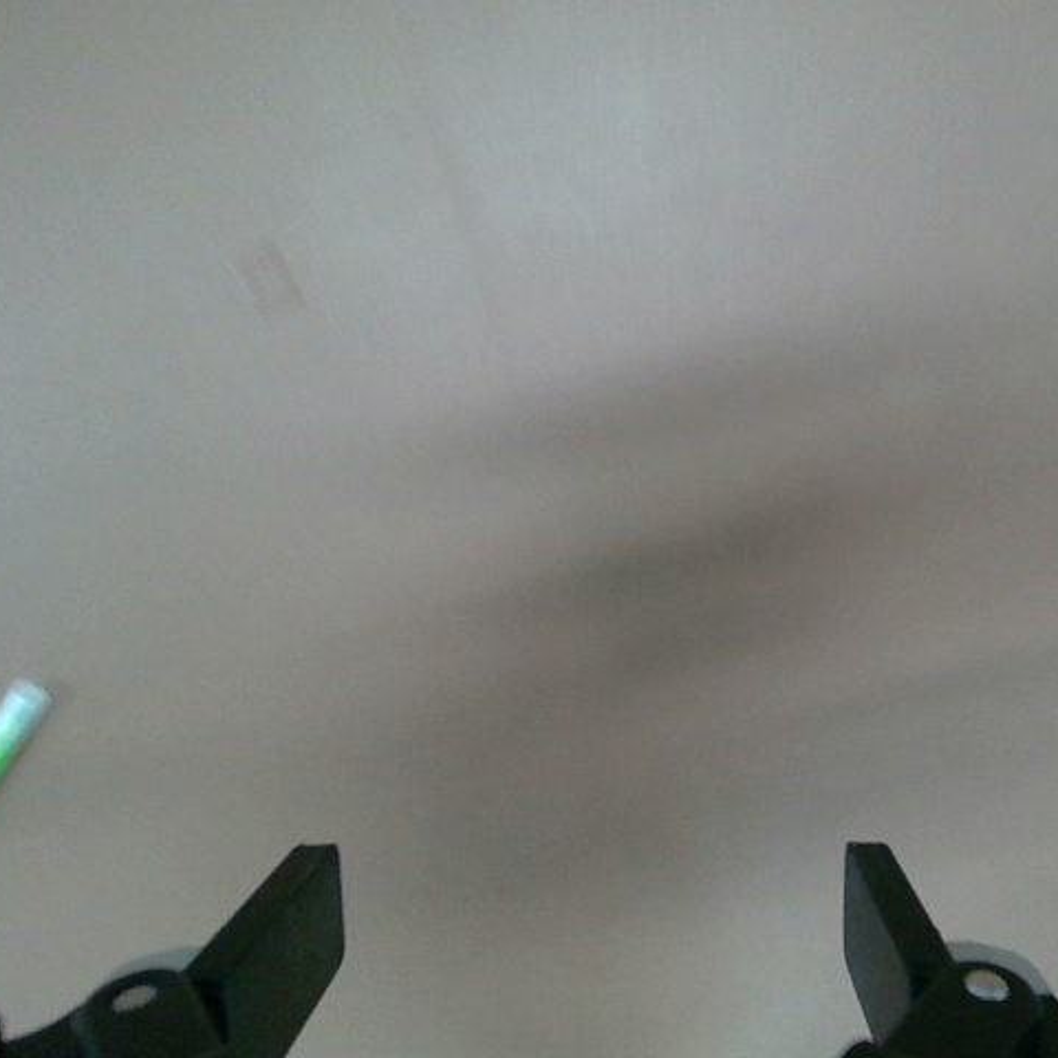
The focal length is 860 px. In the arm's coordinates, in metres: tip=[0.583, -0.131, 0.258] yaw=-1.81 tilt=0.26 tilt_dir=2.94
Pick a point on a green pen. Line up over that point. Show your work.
Green pen: pixel (27, 699)
Spot straight below the gripper: (618, 485)
Error right in the image ≈ -0.308 m
Error up in the image ≈ -0.104 m
Image right, in the arm's axes = (cos(yaw), sin(yaw)) = (cos(-1.81), sin(-1.81)) = (-0.237, -0.972)
Image up, in the arm's axes = (-sin(yaw), cos(yaw)) = (0.972, -0.237)
Move = error right · image right + error up · image up = -0.308 · (-0.237, -0.972) + (-0.104) · (0.972, -0.237) = (-0.028, 0.324) m
Goal = tip + move = (0.583, -0.131) + (-0.028, 0.324) = (0.555, 0.193) m
Distance to move = √((-0.028)² + 0.324²) = 0.325 m
Lined up before moving (within 0.02 m)? 0.325 ≥ 0.02, so no
